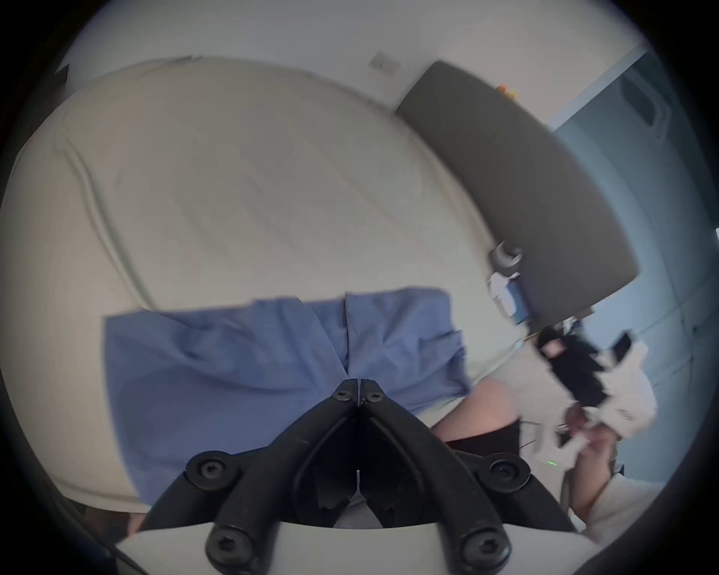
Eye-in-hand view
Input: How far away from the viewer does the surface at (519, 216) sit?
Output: 62.4 cm
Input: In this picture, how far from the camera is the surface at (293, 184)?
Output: 29.6 cm
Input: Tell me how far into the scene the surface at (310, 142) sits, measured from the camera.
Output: 37.9 cm
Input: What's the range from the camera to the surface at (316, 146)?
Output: 38.3 cm
